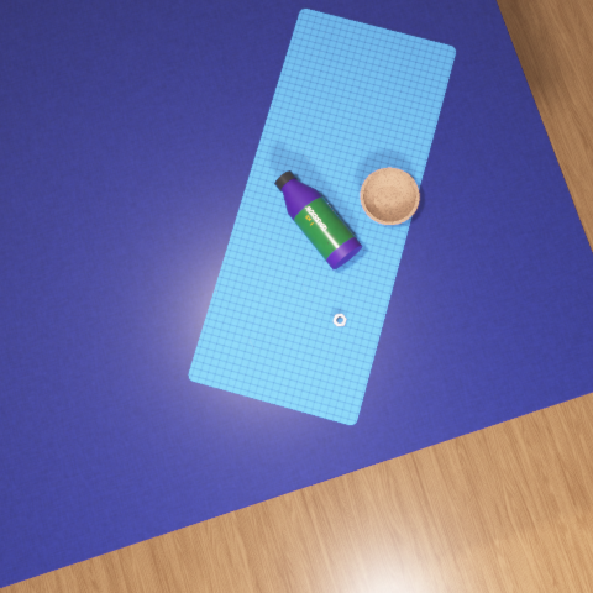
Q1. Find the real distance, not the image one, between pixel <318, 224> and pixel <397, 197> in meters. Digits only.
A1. 0.13

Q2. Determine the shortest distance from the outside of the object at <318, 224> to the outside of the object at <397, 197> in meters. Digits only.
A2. 0.03

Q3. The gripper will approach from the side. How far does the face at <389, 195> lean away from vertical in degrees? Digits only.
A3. 90

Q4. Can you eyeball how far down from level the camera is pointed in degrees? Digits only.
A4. 81

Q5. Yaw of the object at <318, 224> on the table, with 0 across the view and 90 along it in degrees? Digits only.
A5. 52

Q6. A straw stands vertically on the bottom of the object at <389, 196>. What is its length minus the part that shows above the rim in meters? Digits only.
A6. 0.02

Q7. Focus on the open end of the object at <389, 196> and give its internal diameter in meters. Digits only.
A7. 0.07

